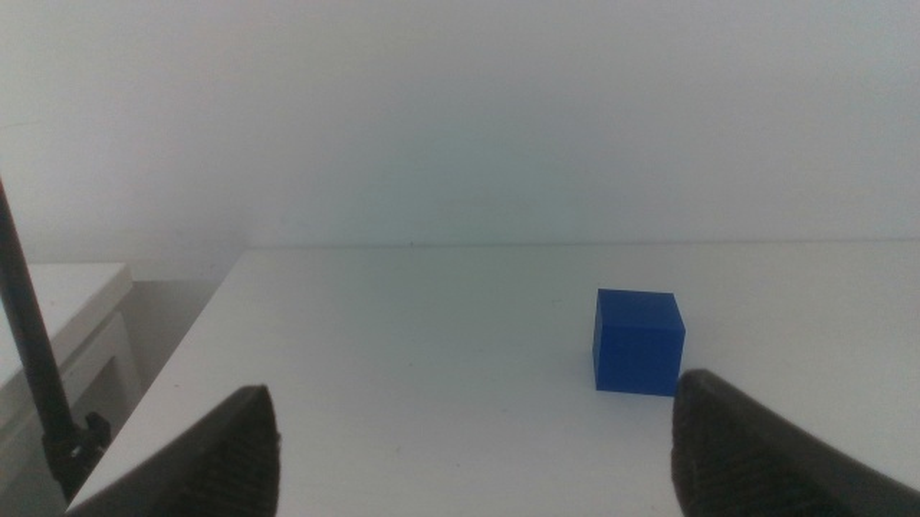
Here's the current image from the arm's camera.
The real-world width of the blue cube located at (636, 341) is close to 5.4 cm.
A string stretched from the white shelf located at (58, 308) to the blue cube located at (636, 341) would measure 46.1 cm.
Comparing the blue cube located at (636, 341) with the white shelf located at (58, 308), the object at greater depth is the white shelf.
